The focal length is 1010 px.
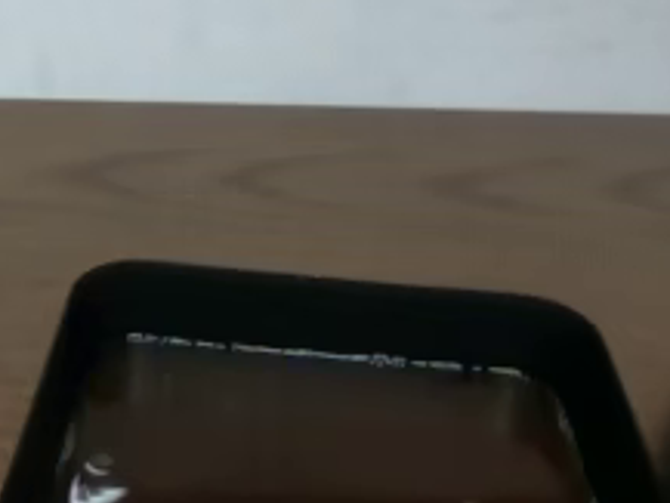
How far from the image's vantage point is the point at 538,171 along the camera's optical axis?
0.56 meters

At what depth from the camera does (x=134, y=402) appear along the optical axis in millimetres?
353

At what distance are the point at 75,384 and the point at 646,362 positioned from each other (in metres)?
0.23

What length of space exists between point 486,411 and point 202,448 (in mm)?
105

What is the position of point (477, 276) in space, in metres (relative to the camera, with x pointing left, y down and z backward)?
(-0.060, 0.011, -0.466)

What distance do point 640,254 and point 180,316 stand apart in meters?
0.23

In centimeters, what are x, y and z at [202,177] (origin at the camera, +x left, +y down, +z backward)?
(7.0, -3.8, -51.8)

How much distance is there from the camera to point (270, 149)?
0.55 meters

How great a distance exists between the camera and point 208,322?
38.1 centimetres

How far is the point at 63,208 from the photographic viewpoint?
18.73 inches

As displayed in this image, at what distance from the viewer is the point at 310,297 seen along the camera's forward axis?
1.233 feet

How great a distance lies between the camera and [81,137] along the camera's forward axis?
0.54 meters

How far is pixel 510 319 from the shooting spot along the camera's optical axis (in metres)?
0.38

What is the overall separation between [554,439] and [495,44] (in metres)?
0.30

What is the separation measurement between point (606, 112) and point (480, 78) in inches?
3.28

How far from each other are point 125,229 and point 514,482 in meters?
0.21

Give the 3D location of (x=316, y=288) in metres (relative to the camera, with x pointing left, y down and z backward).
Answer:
(0.009, 0.014, -0.374)

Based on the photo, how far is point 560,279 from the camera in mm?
472
